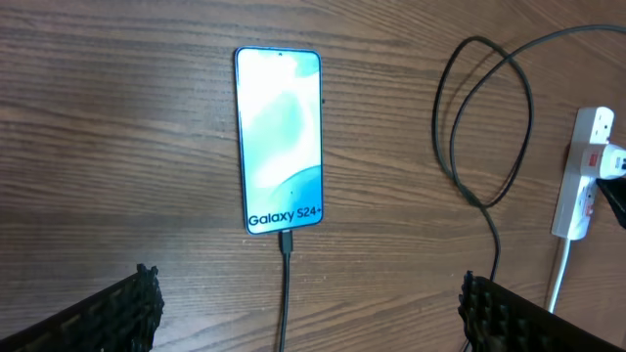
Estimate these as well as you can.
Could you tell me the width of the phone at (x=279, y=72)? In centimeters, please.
7.3 centimeters

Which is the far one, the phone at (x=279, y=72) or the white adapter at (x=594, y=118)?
the white adapter

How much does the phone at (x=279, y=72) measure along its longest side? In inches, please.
6.2 inches

